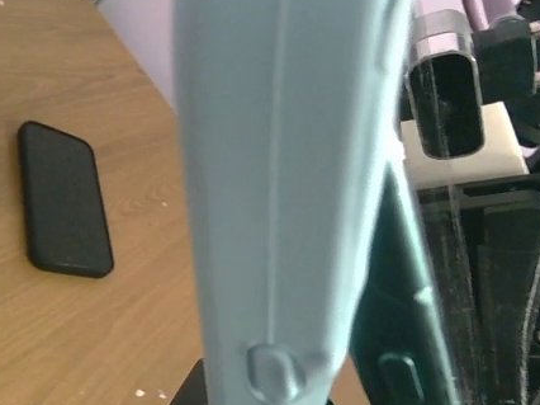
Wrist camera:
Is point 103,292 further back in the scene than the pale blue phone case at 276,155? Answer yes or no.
yes

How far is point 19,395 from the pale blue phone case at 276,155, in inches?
13.2 in

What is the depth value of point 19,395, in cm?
31.1 cm

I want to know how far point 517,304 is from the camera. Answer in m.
0.140 m

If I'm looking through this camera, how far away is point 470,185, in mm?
179 mm

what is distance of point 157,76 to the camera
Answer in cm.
73.9 cm

